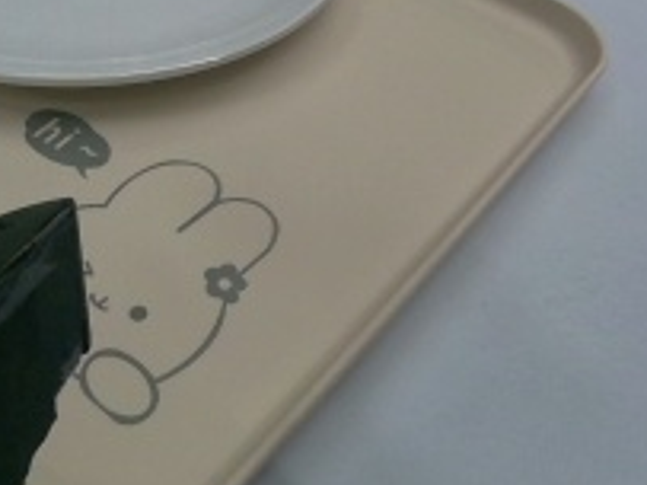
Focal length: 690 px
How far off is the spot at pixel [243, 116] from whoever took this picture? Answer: 22.5 cm
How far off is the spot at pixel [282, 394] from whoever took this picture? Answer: 16.6 cm
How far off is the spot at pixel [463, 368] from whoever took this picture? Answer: 17.8 cm
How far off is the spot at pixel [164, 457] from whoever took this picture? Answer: 15.4 cm
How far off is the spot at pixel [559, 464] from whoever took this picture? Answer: 16.6 cm
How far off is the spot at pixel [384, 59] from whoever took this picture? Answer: 25.3 cm
